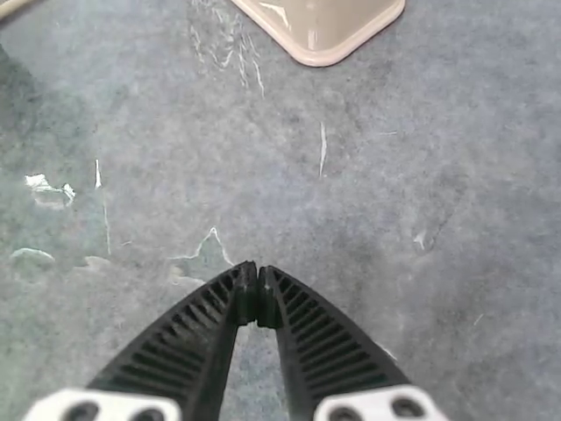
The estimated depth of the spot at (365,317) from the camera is 0.159 m.
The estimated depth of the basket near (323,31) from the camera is 0.200 m.
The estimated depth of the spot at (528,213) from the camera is 0.166 m.
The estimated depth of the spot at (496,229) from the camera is 0.165 m.
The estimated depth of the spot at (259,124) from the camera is 0.197 m.
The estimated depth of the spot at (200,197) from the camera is 0.188 m.
